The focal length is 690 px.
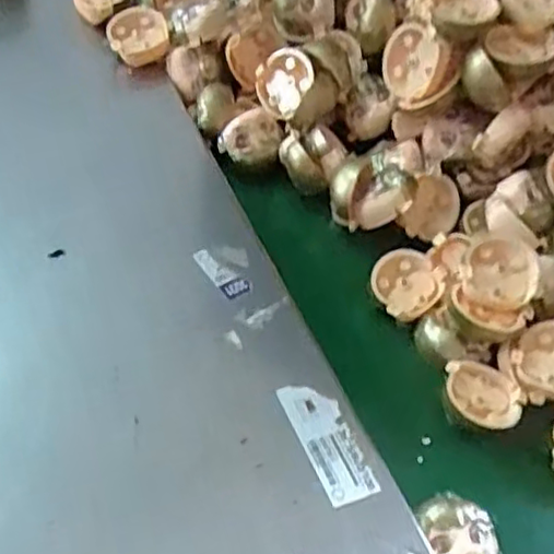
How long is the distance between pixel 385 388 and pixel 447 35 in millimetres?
246

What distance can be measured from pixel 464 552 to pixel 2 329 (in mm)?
327

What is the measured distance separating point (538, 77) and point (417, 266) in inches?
6.05

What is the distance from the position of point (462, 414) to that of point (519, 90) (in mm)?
237

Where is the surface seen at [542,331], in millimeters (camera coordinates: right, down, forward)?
(168, 38, 469)

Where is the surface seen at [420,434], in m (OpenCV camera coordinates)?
(0.091, 0.103, 0.449)

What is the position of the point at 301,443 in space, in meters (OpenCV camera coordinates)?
(0.014, 0.098, 0.400)

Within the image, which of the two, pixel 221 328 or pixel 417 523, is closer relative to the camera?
pixel 417 523

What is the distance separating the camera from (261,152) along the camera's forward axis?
1.810 ft

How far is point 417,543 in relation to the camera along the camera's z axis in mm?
375

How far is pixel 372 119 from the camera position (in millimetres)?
559

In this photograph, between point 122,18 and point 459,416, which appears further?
point 122,18

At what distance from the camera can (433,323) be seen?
0.482 m

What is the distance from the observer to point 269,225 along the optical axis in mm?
550

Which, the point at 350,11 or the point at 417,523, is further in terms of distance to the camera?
the point at 350,11

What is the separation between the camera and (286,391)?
41.7 cm

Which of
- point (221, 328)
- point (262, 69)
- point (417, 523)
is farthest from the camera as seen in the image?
point (262, 69)

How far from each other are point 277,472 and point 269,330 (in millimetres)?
96

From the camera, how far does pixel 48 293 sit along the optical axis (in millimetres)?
493

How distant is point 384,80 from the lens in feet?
1.826

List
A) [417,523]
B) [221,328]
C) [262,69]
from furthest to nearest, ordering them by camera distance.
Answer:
1. [262,69]
2. [221,328]
3. [417,523]

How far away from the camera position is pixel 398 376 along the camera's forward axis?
48.0cm

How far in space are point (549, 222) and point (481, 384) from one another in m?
0.132
